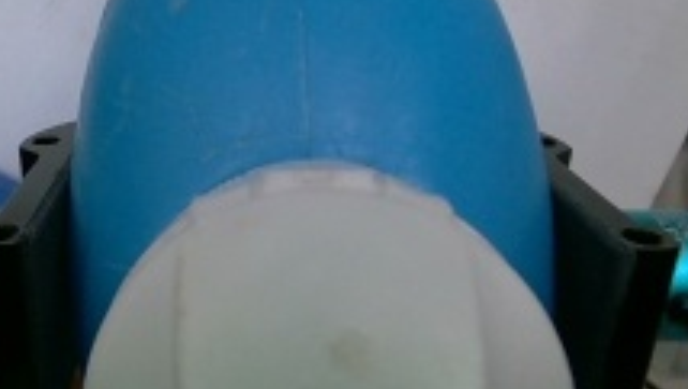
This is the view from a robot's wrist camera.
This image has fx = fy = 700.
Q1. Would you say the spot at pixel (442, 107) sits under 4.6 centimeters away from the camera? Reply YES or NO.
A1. NO

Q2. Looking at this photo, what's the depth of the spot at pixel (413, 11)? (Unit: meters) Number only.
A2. 0.086

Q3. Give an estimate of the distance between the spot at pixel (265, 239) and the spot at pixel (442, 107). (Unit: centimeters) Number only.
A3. 3.1

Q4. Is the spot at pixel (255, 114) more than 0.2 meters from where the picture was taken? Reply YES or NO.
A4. NO

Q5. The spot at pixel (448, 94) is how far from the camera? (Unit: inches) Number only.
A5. 3.3

